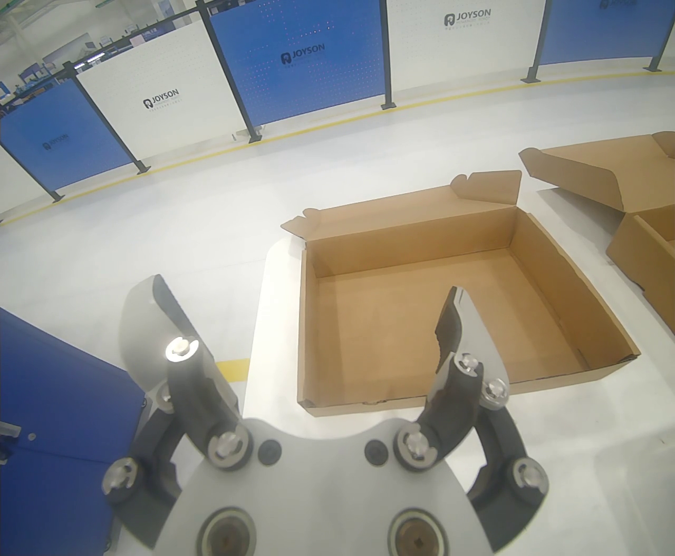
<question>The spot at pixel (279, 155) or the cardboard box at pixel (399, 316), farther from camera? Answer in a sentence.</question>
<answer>Between the cardboard box at pixel (399, 316) and the spot at pixel (279, 155), the one that lies farther from the camera is the spot at pixel (279, 155).</answer>
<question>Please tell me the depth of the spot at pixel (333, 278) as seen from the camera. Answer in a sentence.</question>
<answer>From the lens, the spot at pixel (333, 278) is about 0.42 metres away.</answer>
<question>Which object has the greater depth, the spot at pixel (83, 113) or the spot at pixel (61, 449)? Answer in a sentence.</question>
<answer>From the camera's viewpoint, the farther of the spot at pixel (83, 113) and the spot at pixel (61, 449) is the spot at pixel (83, 113).</answer>
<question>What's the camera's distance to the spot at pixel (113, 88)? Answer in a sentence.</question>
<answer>The camera sees the spot at pixel (113, 88) at a depth of 2.35 metres.</answer>
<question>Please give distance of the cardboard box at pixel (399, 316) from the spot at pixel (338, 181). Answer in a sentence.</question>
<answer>In the real scene, the cardboard box at pixel (399, 316) and the spot at pixel (338, 181) are separated by 1.79 metres, point to point.</answer>
